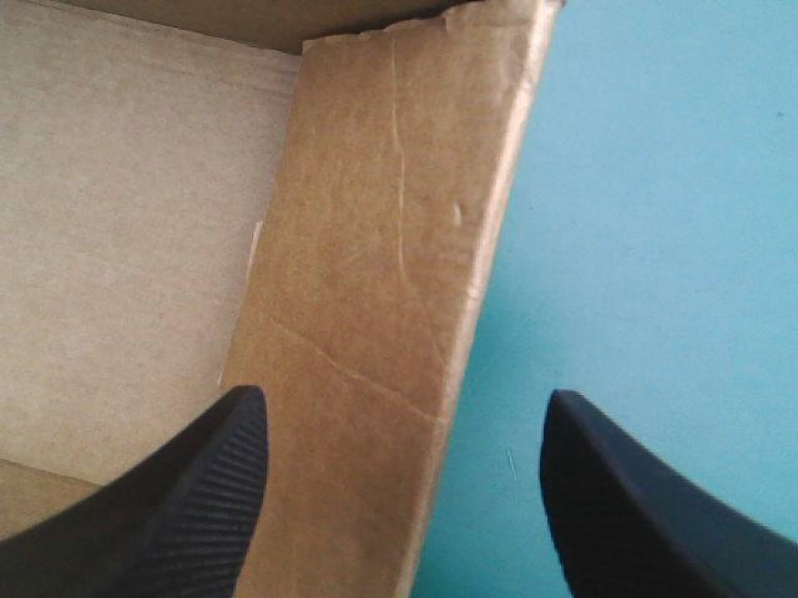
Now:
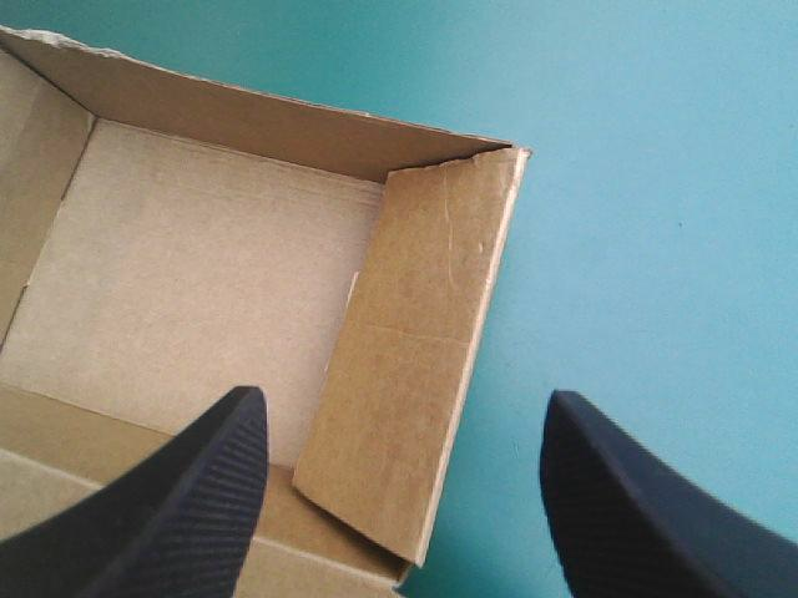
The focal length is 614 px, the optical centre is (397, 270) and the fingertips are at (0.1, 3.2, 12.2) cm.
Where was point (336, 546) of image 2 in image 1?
out of view
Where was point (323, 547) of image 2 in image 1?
out of view
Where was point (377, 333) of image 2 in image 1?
[287, 341]
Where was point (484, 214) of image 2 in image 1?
[464, 143]
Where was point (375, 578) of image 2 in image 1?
out of view
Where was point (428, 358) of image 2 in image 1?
[362, 422]
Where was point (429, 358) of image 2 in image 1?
[364, 423]
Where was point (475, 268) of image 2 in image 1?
[447, 259]
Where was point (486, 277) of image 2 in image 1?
[469, 283]
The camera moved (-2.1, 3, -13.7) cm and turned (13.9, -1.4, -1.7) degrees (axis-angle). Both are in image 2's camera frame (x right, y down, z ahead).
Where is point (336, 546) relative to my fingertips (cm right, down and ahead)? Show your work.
Same point in image 1: out of view, so can't triangulate
Depth by eye: about 25.6 cm
Right of the camera = (x - centre x) * depth / focal length = (336 - 397) * 25.6 / 614 = -2.5 cm
Down from the camera = (y - centre y) * depth / focal length = (546 - 270) * 25.6 / 614 = 11.5 cm
Offset = (right, down, depth) - fingertips = (-2.5, 11.5, 25.6) - (0.1, 3.2, 12.2) = (-2.6, 8.3, 13.4) cm
Between the fingers? no
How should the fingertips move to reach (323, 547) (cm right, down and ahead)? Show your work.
Same point in image 1: out of view, so can't triangulate
Depth by eye: about 25.2 cm
Right of the camera = (x - centre x) * depth / focal length = (323 - 397) * 25.2 / 614 = -3.0 cm
Down from the camera = (y - centre y) * depth / focal length = (547 - 270) * 25.2 / 614 = 11.4 cm
Offset = (right, down, depth) - fingertips = (-3.0, 11.4, 25.2) - (0.1, 3.2, 12.2) = (-3.1, 8.2, 13.0) cm
Between the fingers? no
